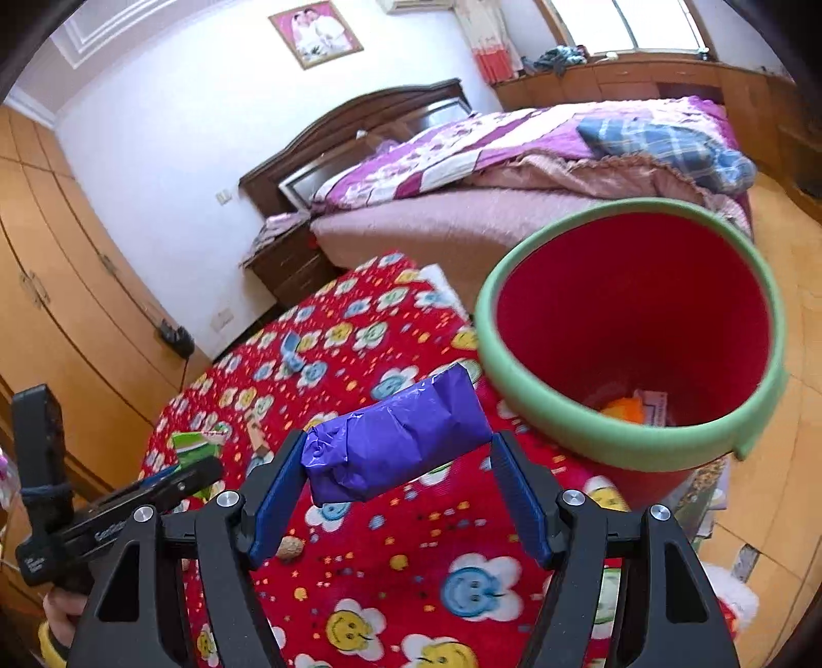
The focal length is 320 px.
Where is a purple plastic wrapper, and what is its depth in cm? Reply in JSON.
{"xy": [369, 450], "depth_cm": 10.6}
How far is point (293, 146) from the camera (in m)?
1.723
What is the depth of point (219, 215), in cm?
167.7
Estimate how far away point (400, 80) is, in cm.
191.4
